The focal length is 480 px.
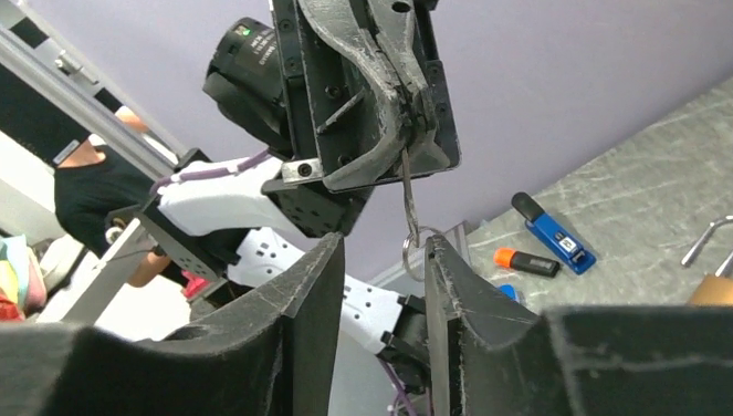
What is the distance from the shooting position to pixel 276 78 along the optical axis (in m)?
0.28

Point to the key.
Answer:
[409,195]

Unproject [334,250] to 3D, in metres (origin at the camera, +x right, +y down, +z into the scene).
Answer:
(-0.008, 0.011, 0.130)

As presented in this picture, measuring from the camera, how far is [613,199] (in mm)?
646

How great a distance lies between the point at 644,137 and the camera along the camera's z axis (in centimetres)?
67.9

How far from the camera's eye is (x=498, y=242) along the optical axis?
75.6cm

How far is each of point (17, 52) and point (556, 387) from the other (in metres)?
0.84

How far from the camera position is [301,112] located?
0.23 metres

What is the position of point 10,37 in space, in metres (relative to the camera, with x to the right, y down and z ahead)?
(-0.485, -0.234, 0.678)

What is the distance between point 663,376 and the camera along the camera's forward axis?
3.0 cm

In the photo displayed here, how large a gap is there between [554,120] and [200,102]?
0.56 meters

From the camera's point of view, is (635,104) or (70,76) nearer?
(635,104)

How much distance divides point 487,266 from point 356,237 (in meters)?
0.25

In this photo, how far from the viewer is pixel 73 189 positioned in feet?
4.77

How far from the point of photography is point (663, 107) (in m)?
0.69

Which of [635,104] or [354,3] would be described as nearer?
[354,3]

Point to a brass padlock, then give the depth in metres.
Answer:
[719, 277], 0.464 metres

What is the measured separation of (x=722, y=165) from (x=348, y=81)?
574mm

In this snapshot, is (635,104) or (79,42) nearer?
(635,104)
